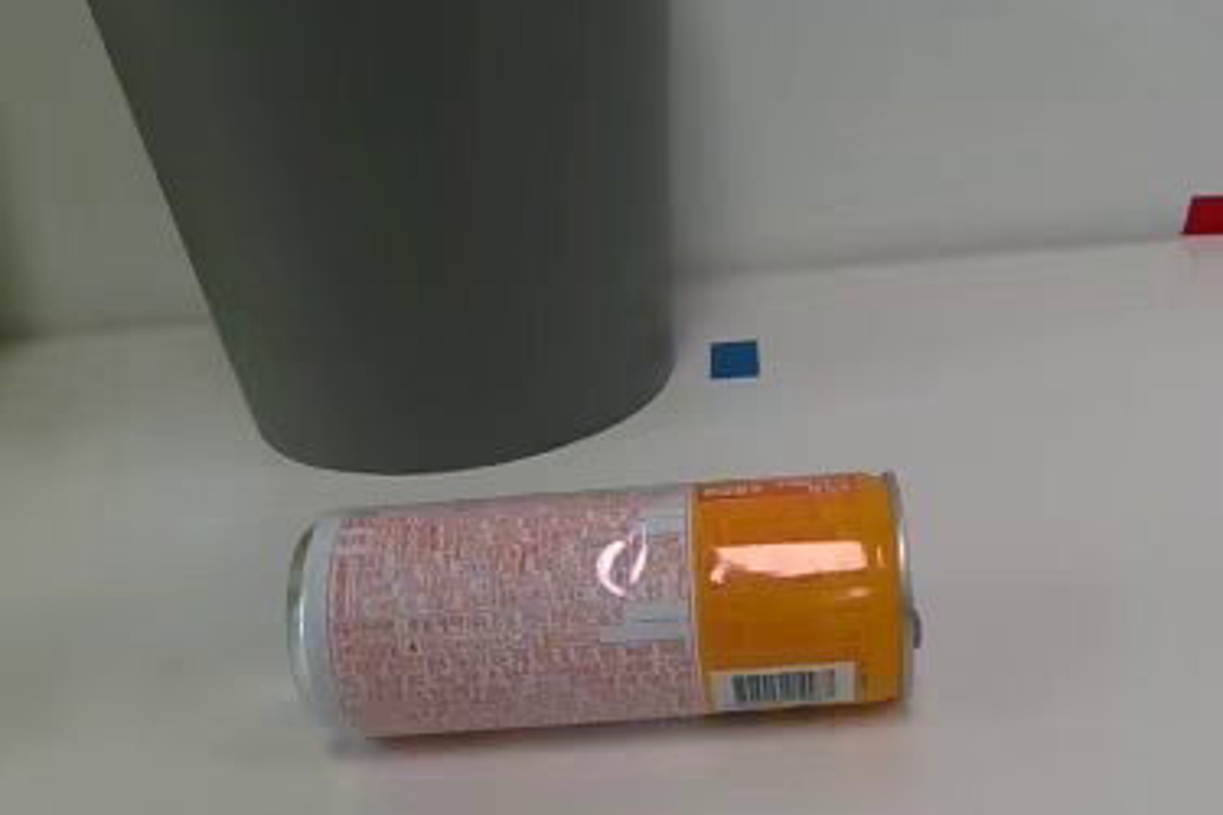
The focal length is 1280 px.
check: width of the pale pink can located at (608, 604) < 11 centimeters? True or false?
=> true
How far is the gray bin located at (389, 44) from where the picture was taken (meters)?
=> The depth is 0.349 meters.
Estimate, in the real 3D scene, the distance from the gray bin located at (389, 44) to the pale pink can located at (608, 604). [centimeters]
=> Estimated: 18.2 centimeters.
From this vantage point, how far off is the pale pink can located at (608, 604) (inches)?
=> It's roughly 10.6 inches from the lens.
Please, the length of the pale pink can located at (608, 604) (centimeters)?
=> Maybe 13.1 centimeters.
